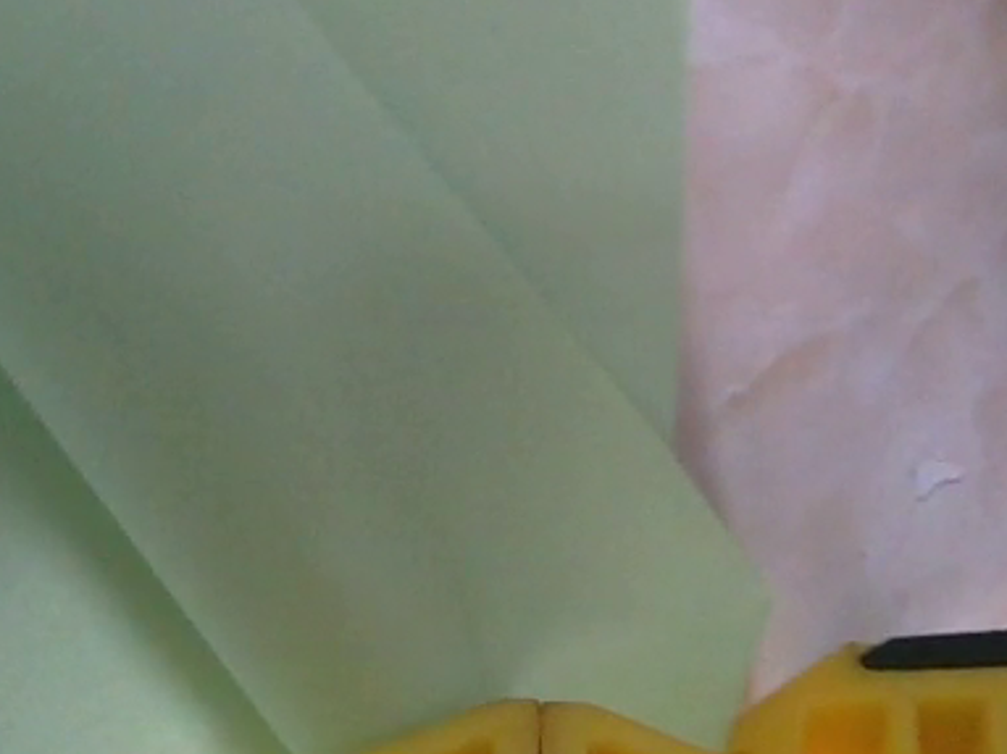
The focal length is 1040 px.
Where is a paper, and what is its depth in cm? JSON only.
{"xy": [411, 513], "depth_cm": 9.3}
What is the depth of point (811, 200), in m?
0.121
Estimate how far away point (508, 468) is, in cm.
10.0
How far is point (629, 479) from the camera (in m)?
0.112
